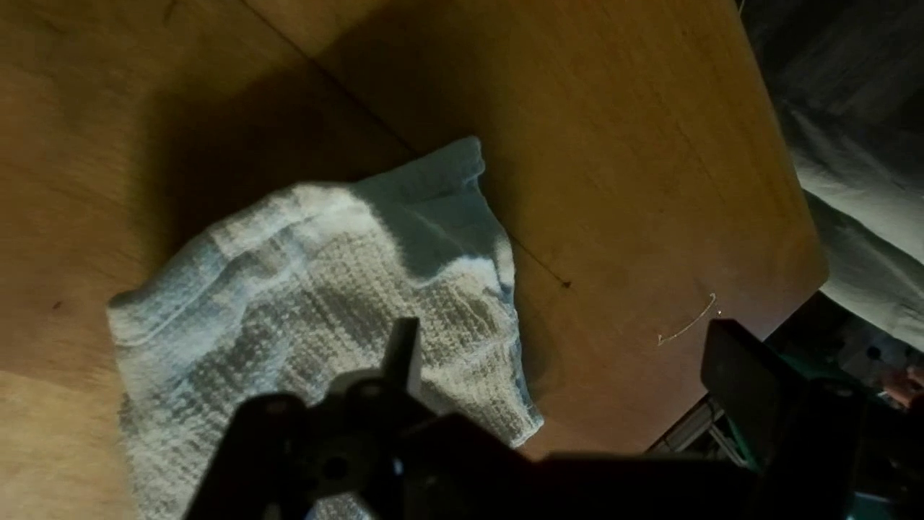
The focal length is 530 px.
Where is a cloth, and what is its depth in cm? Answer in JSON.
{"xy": [264, 313], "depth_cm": 18.7}
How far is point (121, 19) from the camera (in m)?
0.15
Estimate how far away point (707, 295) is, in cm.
35.9
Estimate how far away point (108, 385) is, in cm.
20.7
